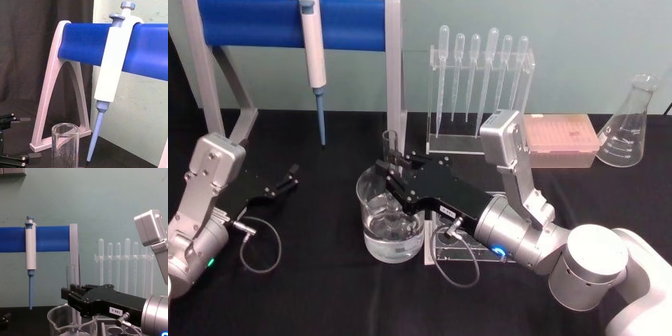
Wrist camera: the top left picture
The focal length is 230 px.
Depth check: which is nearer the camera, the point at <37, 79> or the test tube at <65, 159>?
The nearer one is the test tube at <65, 159>.
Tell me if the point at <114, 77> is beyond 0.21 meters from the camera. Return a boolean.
true
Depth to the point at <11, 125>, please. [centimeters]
Around 35.8 centimeters.
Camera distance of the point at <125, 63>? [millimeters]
The point at <125, 63> sits about 340 millimeters away.
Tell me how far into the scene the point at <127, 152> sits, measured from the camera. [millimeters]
521 millimeters.
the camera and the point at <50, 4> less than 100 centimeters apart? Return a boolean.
true
